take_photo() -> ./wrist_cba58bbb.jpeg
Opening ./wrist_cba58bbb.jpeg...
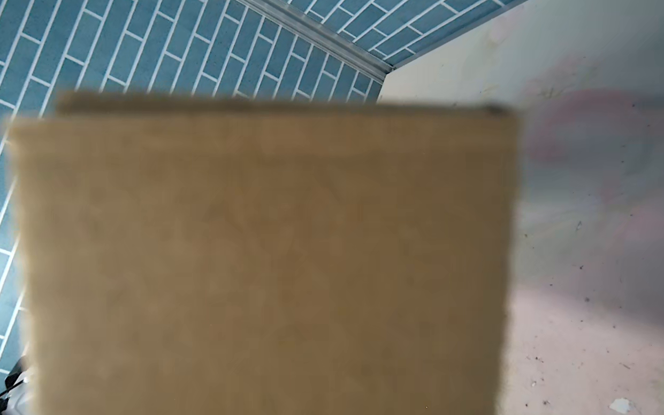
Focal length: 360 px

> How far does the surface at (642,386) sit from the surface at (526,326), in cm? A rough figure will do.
Straight line: 9 cm.
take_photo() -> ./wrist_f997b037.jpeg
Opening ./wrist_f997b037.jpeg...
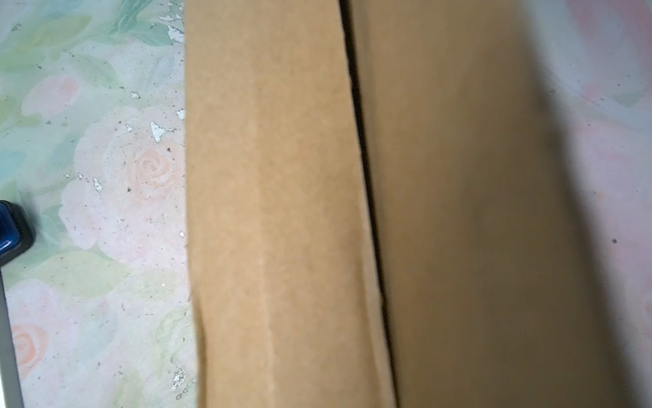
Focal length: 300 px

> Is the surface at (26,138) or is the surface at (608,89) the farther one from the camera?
The surface at (608,89), by depth.
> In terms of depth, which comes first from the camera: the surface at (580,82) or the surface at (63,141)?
I'd say the surface at (63,141).
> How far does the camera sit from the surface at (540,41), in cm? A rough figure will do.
Maybe 28 cm.
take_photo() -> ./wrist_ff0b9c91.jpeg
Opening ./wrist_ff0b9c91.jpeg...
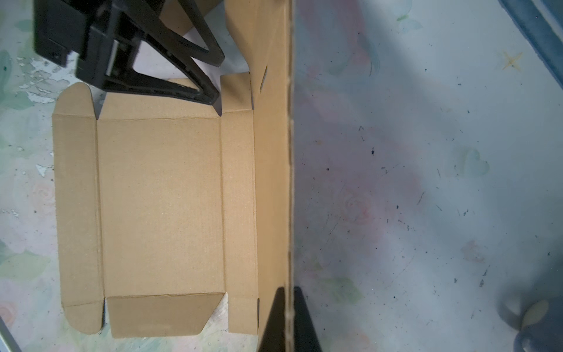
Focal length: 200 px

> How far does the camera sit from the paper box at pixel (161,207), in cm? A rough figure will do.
Maybe 23 cm.
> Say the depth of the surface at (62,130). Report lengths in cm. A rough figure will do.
Roughly 23 cm.
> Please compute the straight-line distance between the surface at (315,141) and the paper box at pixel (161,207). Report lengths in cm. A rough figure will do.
Roughly 20 cm.
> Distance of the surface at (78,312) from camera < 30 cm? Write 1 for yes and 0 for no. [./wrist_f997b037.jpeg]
1
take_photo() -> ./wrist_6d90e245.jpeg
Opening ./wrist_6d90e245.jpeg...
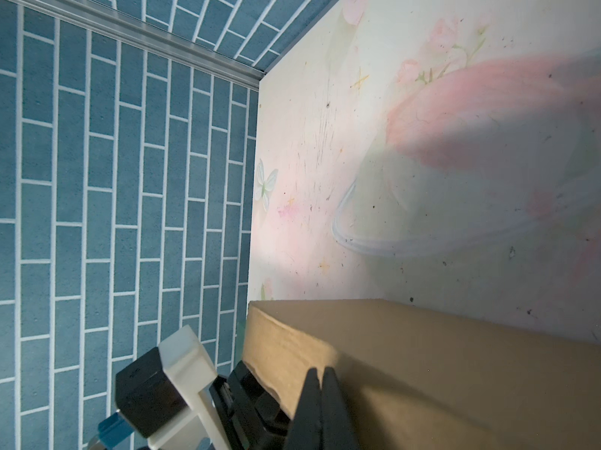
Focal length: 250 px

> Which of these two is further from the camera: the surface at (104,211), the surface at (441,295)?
The surface at (104,211) is the more distant one.
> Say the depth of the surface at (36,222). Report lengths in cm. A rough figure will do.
47 cm from the camera.
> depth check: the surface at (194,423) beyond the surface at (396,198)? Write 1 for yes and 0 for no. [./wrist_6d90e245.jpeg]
0
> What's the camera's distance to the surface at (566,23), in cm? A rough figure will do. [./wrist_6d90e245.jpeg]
About 15 cm.
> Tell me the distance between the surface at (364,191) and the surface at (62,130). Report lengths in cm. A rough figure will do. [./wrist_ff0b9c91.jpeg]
It's about 37 cm.
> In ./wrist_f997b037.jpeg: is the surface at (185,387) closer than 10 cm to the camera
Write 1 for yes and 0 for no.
0
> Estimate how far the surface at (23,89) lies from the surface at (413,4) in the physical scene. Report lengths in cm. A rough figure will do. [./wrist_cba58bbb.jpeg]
It comes to 74 cm.
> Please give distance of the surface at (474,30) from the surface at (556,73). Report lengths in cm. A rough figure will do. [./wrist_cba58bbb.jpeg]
That's roughly 21 cm.
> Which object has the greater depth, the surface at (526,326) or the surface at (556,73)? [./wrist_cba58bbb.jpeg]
I'd go with the surface at (556,73).
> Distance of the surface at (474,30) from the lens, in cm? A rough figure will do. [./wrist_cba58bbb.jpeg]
It's about 62 cm away.
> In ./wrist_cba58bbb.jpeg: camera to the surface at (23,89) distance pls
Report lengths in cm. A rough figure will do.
61 cm or so.
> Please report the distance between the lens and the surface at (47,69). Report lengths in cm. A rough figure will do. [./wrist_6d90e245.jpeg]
It's roughly 47 cm from the lens.
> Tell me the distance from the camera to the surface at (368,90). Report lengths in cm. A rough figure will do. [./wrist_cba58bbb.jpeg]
Estimated at 90 cm.
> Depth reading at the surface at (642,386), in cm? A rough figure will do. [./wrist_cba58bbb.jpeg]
Depth: 28 cm.
